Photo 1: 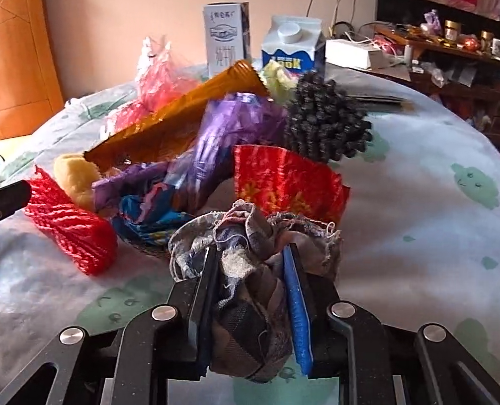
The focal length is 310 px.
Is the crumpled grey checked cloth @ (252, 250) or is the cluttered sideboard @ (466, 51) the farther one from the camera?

cluttered sideboard

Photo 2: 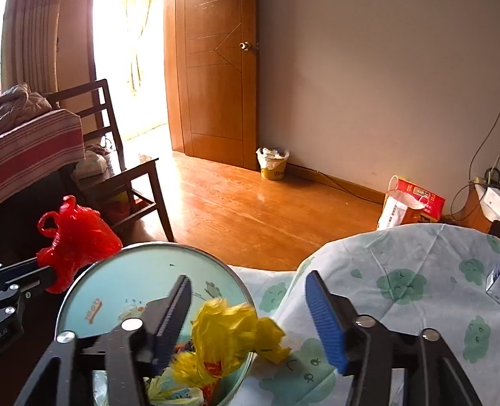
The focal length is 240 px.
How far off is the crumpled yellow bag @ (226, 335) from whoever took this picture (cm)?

11.4

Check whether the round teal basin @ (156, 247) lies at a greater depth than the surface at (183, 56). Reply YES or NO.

NO

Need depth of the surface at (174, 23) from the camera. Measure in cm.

156.7

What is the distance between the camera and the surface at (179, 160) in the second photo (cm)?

211.1

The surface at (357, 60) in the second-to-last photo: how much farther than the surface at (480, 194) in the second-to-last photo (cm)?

92.7

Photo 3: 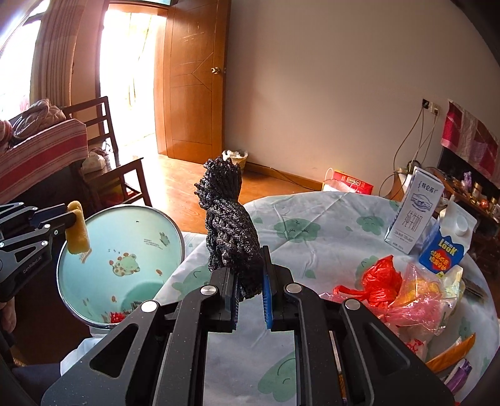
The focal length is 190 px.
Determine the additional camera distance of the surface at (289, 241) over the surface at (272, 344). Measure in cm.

11.0

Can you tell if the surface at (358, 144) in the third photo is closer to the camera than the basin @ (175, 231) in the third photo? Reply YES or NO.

NO

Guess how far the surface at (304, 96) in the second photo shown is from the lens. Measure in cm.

149.0

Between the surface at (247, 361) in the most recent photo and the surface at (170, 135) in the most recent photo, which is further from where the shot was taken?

surface at (170, 135) in the most recent photo

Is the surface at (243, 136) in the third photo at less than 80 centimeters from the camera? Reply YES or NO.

NO

